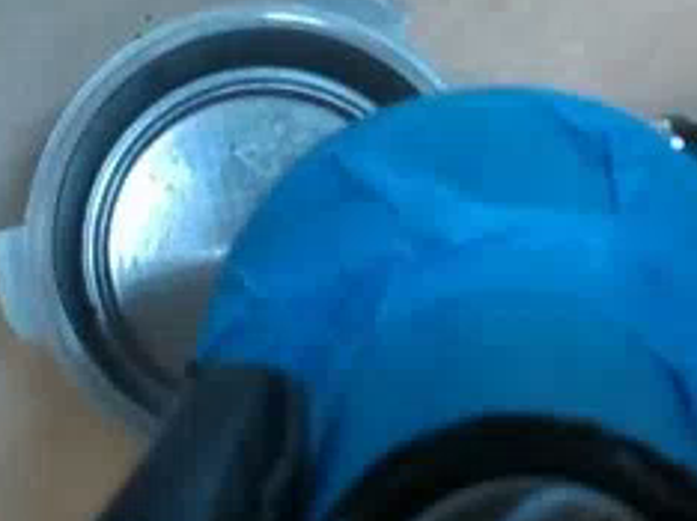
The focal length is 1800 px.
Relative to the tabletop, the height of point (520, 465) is 16.9 cm.
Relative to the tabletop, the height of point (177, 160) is 2.1 cm.
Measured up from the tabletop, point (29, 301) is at 3.5 cm.
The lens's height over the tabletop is 26.0 cm.
